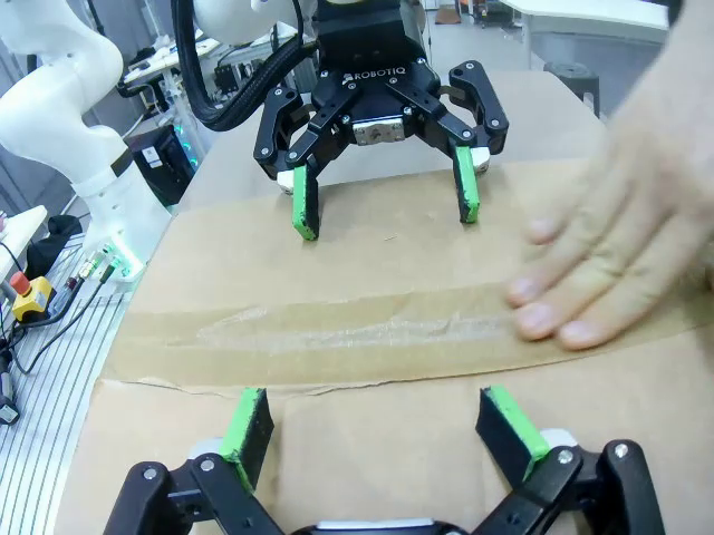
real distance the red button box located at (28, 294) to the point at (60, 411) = 28 centimetres
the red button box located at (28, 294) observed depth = 60 centimetres
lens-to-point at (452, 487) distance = 13 centimetres
